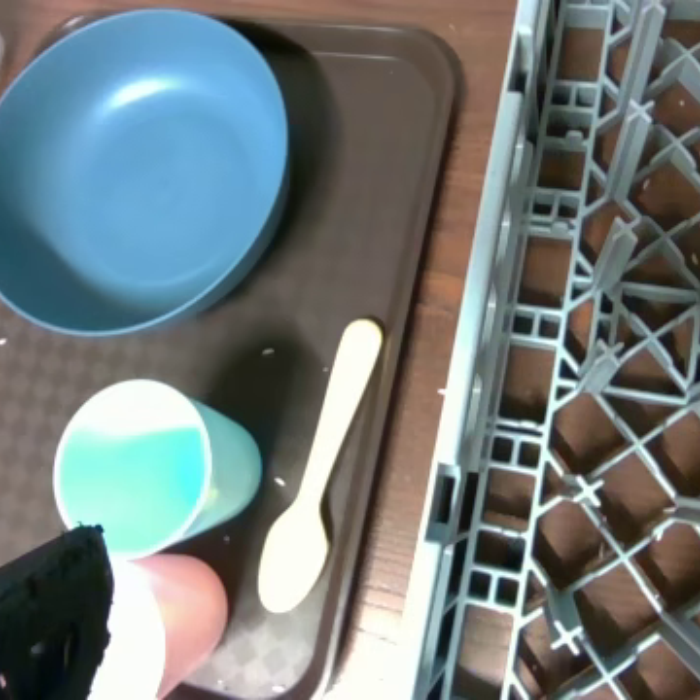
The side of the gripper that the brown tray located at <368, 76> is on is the left.
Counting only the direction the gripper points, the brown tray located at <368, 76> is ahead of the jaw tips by 35.8 cm.
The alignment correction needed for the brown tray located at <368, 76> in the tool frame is 2.8 cm left and 6.1 cm up.
